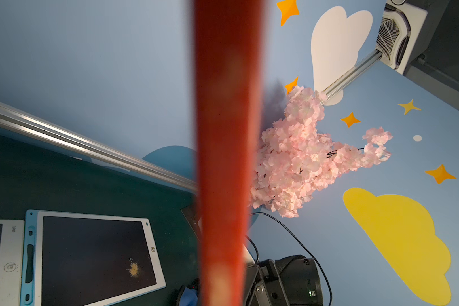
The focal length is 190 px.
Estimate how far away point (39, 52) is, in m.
0.321
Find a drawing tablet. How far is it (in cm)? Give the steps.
Location: (92, 265)
Endpoints: (23, 264), (162, 273)
Apparent span = √((162 − 23)² + (273 − 264)²) = 139 px
Actual span ≈ 27.2 cm
Depth = focal length × actual span / apparent span = 190 × 27.2 / 139 = 37.2 cm
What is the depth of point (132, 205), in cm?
53.7
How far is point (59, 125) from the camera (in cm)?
42.1
